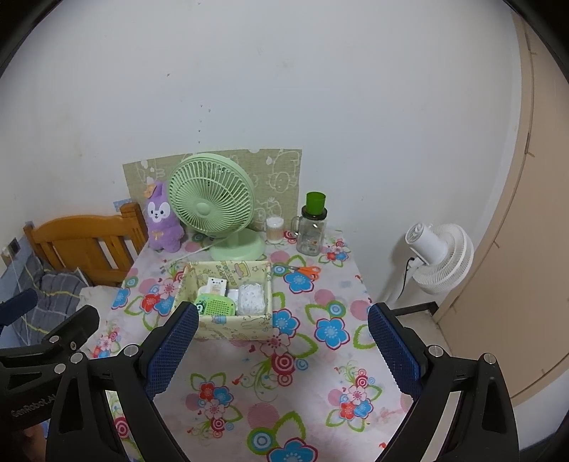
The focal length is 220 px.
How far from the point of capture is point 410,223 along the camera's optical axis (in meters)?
0.798

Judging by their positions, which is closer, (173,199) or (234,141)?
(173,199)

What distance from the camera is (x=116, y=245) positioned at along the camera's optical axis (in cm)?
70.5

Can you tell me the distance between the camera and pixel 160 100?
45.6 centimetres

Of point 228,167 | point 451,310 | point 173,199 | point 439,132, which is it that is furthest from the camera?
point 451,310

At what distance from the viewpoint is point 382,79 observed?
0.462 meters

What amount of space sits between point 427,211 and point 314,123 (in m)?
0.593

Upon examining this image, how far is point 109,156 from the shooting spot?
0.524 metres

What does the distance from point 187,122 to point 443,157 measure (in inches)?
35.04

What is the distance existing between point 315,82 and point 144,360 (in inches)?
25.79

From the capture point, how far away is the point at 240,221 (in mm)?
503

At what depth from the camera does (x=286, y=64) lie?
441 mm

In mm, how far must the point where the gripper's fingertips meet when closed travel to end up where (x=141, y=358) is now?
87

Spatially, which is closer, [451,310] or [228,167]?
[228,167]

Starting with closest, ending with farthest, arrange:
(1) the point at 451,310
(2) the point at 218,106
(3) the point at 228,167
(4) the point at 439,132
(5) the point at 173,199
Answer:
(3) the point at 228,167 < (5) the point at 173,199 < (2) the point at 218,106 < (4) the point at 439,132 < (1) the point at 451,310

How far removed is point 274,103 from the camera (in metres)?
0.512

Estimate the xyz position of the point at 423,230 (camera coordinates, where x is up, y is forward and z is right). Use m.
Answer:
(0.044, 0.631, 0.476)

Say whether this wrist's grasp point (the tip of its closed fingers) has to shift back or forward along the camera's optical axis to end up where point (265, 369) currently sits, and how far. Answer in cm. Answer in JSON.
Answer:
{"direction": "forward", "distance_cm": 25.4}

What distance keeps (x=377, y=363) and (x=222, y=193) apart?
48.6 centimetres

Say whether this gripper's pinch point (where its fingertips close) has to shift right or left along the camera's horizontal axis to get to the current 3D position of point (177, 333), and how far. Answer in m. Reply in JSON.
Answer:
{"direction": "left", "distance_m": 0.050}

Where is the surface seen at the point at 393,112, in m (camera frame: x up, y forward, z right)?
(0.410, 0.529, 0.343)

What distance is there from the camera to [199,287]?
0.516 m

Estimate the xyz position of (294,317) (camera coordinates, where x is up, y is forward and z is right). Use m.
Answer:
(-0.171, 0.486, 0.026)

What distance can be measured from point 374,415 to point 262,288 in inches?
14.68

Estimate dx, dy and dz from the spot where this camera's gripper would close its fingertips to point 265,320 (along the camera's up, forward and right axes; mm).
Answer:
(-103, 251, -34)

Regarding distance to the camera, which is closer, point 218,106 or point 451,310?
point 218,106

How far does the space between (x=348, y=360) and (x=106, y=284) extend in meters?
1.111
